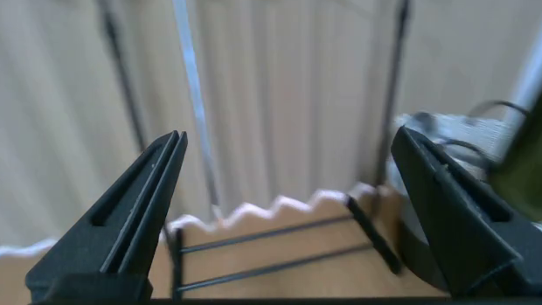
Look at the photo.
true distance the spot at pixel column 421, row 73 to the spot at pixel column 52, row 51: 1208 millimeters
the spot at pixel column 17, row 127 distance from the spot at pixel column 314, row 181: 1053 millimeters
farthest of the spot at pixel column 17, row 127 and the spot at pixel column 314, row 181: The spot at pixel column 314, row 181
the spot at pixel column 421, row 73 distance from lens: 1083 millimeters
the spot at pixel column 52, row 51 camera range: 775 millimeters
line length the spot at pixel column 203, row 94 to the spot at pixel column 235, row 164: 328 millimeters
